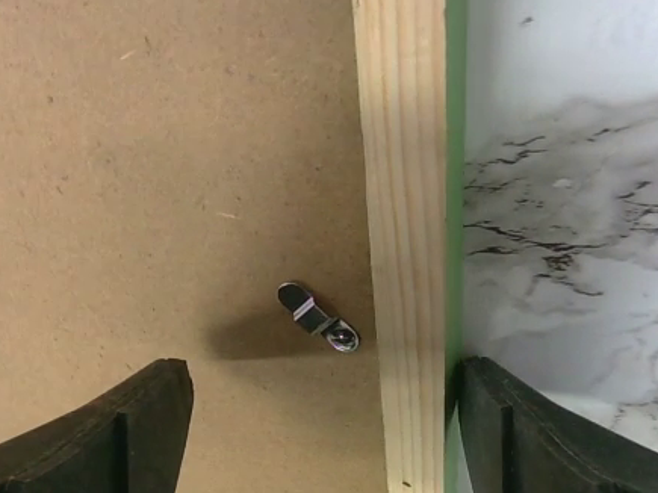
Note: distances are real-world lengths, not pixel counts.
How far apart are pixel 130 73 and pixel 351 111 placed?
5.3 cm

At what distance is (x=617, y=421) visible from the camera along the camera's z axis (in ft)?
0.462

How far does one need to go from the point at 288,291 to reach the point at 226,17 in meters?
0.062

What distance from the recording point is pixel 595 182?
11.6 centimetres

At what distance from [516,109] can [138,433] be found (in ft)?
0.312

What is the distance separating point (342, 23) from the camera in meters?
0.114

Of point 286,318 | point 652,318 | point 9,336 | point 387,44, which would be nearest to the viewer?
point 387,44

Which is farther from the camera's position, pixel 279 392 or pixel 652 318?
pixel 279 392

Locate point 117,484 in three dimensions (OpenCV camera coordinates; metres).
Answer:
(-0.037, 0.041, 0.101)

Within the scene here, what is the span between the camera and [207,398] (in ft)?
0.580

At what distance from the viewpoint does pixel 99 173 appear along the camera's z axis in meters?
0.154

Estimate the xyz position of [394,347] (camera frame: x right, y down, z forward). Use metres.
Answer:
(0.015, 0.023, 0.131)

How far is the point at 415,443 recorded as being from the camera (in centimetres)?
14.3

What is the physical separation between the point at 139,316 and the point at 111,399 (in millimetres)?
62

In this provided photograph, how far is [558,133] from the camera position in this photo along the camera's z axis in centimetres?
11.4

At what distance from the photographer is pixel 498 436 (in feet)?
0.361

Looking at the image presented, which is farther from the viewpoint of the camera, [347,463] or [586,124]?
[347,463]

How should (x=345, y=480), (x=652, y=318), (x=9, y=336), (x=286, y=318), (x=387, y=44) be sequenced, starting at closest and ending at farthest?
(x=387, y=44)
(x=652, y=318)
(x=286, y=318)
(x=345, y=480)
(x=9, y=336)

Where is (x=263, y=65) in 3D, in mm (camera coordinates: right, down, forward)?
(-13, -37, 125)

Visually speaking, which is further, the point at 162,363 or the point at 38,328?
the point at 38,328

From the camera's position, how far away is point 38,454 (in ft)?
0.282

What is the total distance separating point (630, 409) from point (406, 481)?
0.193 feet

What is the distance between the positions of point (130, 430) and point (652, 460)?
0.086m
